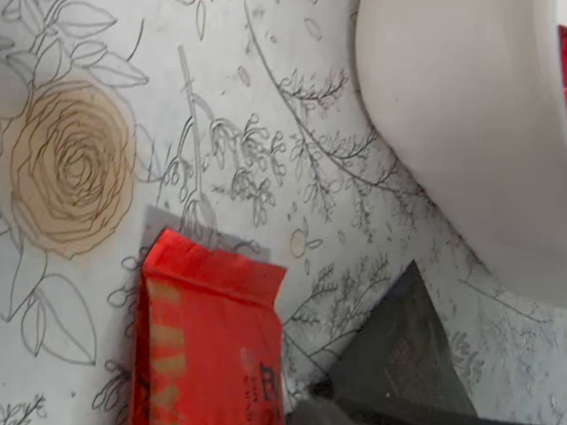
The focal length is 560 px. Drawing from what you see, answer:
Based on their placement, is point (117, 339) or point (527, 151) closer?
point (117, 339)

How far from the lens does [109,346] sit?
0.462 feet

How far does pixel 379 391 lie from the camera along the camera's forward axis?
0.778ft

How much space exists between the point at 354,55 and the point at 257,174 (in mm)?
73

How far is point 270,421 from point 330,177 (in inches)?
3.44

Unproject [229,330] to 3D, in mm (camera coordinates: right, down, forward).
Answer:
(-16, 29, 162)

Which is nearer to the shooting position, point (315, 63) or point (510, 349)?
point (315, 63)

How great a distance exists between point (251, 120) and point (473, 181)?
9.6cm

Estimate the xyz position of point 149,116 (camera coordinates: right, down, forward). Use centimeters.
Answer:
(-3.4, -2.3, 14.5)

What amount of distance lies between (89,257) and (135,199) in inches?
0.75

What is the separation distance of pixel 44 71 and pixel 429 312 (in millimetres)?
209

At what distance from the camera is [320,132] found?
21.5cm

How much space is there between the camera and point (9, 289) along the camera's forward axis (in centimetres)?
11.5

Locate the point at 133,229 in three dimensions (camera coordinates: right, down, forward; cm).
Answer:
(-3.8, 0.5, 14.4)

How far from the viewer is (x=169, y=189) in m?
0.154

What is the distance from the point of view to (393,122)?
22.9 cm

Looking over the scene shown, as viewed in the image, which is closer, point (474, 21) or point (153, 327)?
point (153, 327)

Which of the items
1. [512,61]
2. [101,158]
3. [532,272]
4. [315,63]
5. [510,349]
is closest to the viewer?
[101,158]

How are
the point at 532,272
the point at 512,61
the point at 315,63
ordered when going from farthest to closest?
the point at 532,272
the point at 315,63
the point at 512,61

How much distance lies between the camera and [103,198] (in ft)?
0.443

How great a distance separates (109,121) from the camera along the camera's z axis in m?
0.134

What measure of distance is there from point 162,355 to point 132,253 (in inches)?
0.94

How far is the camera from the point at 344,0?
222 millimetres
